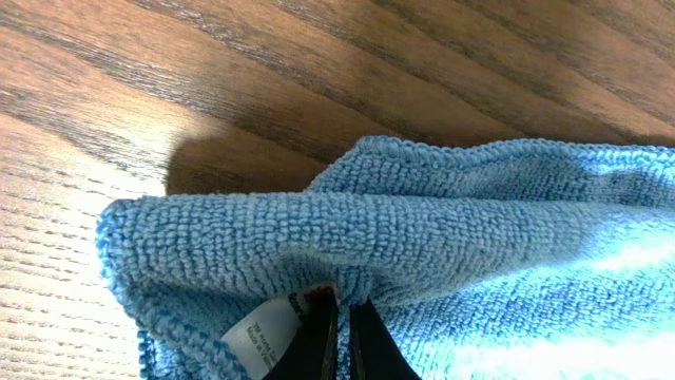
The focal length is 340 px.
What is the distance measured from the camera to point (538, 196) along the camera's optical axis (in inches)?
3.73

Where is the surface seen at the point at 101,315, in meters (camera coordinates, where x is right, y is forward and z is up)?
(-0.064, 0.091, -0.033)

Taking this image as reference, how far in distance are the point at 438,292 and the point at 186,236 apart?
6.2 cm

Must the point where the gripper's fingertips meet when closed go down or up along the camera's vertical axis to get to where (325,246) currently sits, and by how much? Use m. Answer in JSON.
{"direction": "up", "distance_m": 0.022}

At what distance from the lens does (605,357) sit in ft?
0.36

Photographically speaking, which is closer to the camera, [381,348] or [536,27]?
[381,348]

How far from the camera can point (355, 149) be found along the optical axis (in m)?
0.08

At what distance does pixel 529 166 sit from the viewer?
0.297 feet

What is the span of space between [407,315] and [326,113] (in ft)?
0.19

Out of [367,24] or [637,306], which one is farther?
[637,306]

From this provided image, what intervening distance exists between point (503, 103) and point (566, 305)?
62mm

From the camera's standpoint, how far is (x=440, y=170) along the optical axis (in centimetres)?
8.4

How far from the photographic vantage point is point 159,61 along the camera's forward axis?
0.249ft

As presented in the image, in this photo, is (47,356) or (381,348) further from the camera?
(47,356)

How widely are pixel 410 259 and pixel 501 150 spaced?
0.127 feet

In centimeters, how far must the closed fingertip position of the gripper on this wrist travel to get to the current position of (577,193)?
7.5

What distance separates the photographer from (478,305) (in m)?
0.10

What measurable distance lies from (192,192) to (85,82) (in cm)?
3.3

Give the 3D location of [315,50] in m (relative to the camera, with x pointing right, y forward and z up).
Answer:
(-0.006, 0.080, 0.033)

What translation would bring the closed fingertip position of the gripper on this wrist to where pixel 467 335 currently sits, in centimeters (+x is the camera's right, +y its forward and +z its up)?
(3.8, 0.3, -0.8)

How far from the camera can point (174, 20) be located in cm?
7.4

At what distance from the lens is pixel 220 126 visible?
0.08 m

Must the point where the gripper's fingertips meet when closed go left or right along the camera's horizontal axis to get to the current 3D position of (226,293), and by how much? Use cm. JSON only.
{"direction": "left", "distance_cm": 2.5}

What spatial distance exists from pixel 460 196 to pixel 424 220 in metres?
0.02

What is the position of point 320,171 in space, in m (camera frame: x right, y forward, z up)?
(-0.005, 0.089, 0.005)
